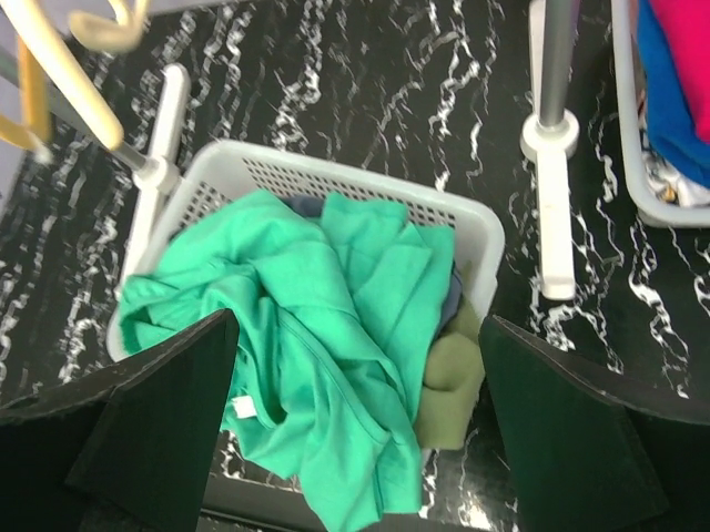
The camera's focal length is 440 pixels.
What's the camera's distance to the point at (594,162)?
47.0 cm.
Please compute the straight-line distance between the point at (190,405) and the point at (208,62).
About 70.7 cm apart.
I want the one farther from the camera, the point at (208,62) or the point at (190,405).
The point at (208,62), I'd say.
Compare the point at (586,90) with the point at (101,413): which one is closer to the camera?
The point at (101,413) sits closer.
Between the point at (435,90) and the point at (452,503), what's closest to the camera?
It looks like the point at (452,503) is nearer.
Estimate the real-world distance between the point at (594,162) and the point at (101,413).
Looks like 51.7 cm.
